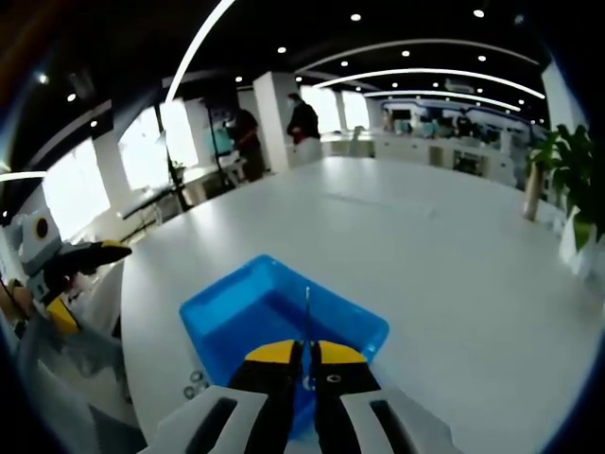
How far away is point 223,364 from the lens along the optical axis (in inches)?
6.57

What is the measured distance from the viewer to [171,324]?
0.722ft

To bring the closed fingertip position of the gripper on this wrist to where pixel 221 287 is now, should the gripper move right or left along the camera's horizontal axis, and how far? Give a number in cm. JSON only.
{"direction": "left", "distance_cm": 9.6}

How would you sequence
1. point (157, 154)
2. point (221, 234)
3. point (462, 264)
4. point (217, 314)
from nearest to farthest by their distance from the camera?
point (217, 314) < point (462, 264) < point (221, 234) < point (157, 154)

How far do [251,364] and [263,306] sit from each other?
16.5 centimetres

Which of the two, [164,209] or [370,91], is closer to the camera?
[164,209]

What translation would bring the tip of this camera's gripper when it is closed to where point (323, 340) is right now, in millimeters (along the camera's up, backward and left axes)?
(-33, -54, -15)

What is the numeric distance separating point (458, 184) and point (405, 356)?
2.106 feet

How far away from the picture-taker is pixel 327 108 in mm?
4446

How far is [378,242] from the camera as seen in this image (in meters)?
0.318

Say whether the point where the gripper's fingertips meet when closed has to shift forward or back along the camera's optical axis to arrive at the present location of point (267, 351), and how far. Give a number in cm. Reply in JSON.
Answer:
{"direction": "back", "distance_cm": 4.0}

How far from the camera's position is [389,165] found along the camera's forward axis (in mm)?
800

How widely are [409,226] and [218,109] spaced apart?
194.7 centimetres

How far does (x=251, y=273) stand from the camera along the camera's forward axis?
0.746ft

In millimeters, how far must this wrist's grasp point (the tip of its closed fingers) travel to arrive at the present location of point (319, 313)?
65

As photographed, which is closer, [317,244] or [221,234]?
[317,244]

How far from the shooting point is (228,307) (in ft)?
0.701

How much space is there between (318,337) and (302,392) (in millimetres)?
60

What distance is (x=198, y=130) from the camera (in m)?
3.208

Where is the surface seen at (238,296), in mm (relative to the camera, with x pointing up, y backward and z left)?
(-63, -221, 77)

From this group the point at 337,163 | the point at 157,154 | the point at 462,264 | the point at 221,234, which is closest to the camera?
the point at 462,264

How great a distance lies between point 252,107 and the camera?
3.691 m

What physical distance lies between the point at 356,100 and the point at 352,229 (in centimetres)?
625.4

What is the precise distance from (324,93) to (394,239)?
5.597 metres

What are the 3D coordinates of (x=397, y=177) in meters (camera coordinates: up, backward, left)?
(0.233, -0.634, -0.330)

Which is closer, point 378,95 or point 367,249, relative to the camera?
point 367,249

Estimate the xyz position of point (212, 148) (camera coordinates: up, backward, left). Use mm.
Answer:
(964, -1724, 941)
